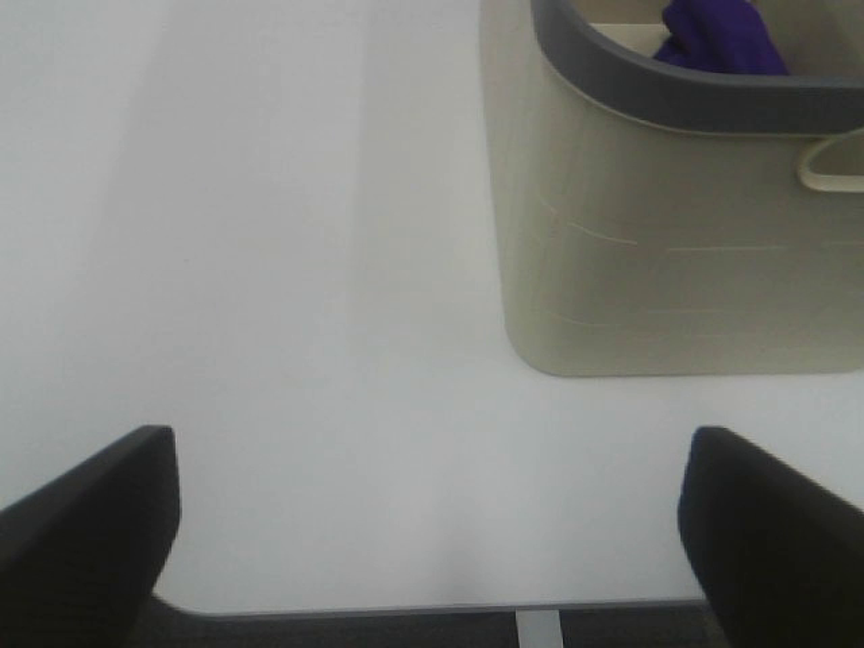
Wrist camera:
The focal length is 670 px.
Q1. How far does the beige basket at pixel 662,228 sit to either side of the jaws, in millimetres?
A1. 84 millimetres to the right

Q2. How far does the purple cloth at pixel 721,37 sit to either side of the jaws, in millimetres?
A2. 185 millimetres to the right

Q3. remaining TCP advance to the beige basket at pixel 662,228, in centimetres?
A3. 13.1 centimetres

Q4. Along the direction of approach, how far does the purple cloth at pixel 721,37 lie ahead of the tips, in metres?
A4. 0.344 metres

